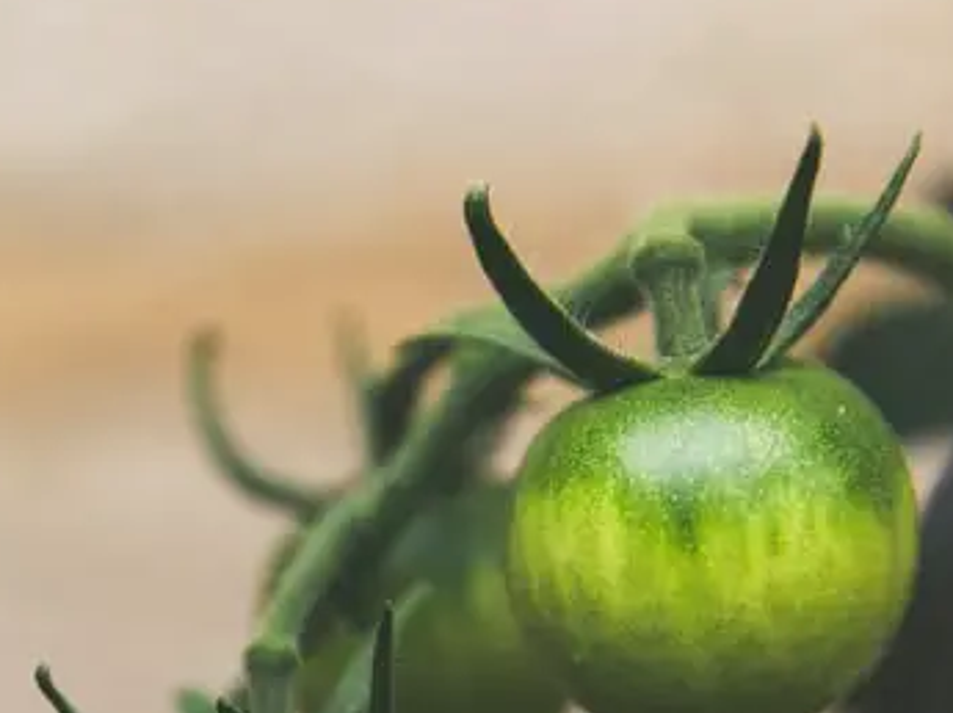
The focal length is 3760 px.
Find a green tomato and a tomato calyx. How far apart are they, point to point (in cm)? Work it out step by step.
Green tomato: pixel (714, 554), depth ≈ 22.8 cm
Tomato calyx: pixel (683, 294), depth ≈ 23.6 cm
Offset across the image ≈ 1.7 cm
Depth offset = 23.6 − 22.8 = 0.8 cm
Straight-line distance = √(offset across the image² + depth offset²) = √(1.7² + 0.8²) = 1.9 cm
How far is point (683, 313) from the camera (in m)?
0.236
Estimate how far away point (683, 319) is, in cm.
23.6
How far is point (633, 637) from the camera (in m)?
0.231
